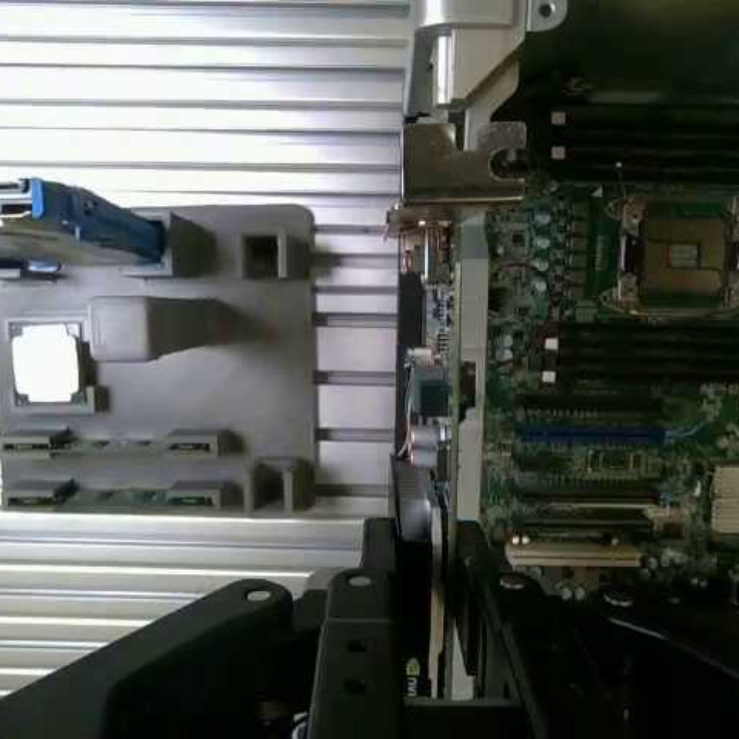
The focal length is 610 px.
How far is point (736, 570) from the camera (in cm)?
40.6
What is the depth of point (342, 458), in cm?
42.0
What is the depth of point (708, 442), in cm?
39.7
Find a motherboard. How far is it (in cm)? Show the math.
Pixel: (676, 427)
Edge pixels: (675, 110), (675, 578)
Span in the image = 578 - 110 = 468 px
Physical span ~ 30.4 cm
Distance from the camera = focal length * physical span / span in the image = 610 * 30.4 / 468 = 39.6 cm
